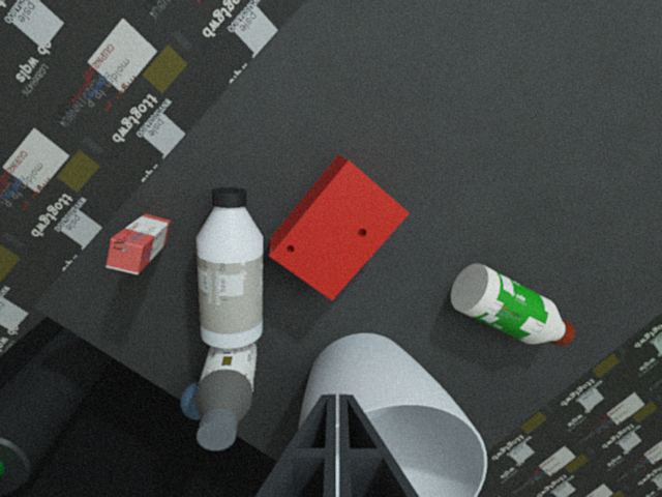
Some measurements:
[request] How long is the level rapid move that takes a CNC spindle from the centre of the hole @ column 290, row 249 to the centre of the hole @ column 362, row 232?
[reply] 6.6 centimeters.
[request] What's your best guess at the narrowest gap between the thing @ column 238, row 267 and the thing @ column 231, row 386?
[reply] 1.0 centimeters.
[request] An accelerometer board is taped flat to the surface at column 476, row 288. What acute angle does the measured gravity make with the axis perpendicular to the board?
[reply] 90 degrees.
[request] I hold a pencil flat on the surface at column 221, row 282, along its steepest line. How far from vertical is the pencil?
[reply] 82 degrees.
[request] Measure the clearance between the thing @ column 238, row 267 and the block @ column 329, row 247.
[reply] 0.7 centimeters.
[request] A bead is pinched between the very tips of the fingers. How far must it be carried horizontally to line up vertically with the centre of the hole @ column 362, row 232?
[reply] 5.9 centimeters.
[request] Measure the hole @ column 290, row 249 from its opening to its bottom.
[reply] 1.2 centimeters.
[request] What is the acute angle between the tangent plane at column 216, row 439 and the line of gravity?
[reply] 90 degrees.
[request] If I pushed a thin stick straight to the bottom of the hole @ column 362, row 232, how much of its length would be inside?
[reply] 0.9 centimeters.
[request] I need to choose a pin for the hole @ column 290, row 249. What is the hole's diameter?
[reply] 0.7 centimeters.
